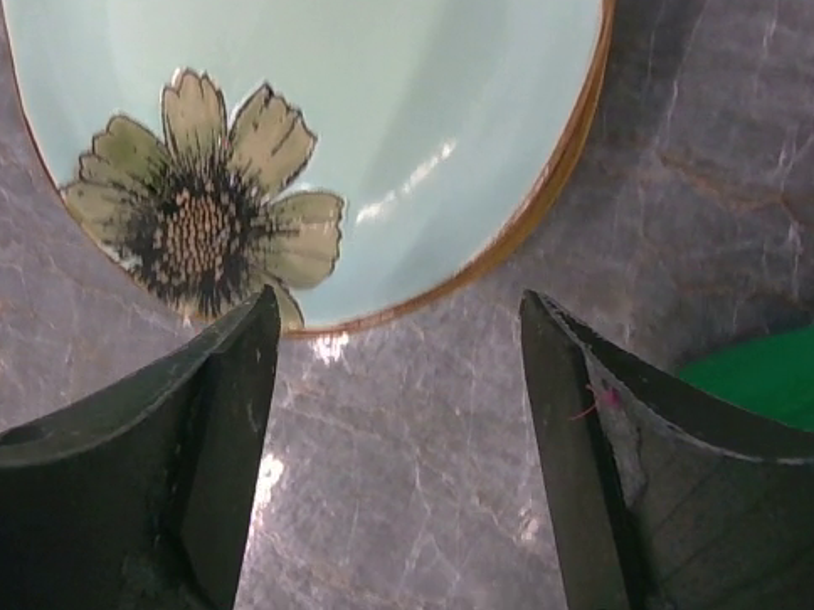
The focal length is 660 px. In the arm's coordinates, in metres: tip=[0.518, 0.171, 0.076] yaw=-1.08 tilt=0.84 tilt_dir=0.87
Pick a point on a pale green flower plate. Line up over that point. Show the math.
Pale green flower plate: pixel (306, 36)
Going straight down, the gripper lands at: (432, 290)
Offset right in the image ≈ -0.043 m
Offset up in the image ≈ 0.070 m
Image right, in the arm's axes = (cos(yaw), sin(yaw)) = (cos(-1.08), sin(-1.08)) = (0.471, -0.882)
Image up, in the arm's axes = (-sin(yaw), cos(yaw)) = (0.882, 0.471)
Move = offset right × image right + offset up × image up = -0.043 × (0.471, -0.882) + 0.070 × (0.882, 0.471) = (0.041, 0.071) m
Target = tip + move = (0.518, 0.171) + (0.041, 0.071) = (0.559, 0.242) m
Distance to move = √(0.041² + 0.071²) = 0.082 m
Lined up before the move (within 0.02 m)? 0.082 ≥ 0.02, so no
